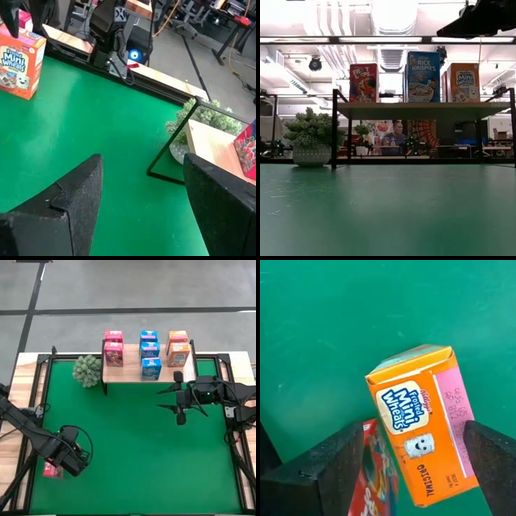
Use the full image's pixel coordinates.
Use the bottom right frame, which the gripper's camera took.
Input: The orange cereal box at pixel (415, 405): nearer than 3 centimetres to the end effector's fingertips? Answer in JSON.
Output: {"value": true}
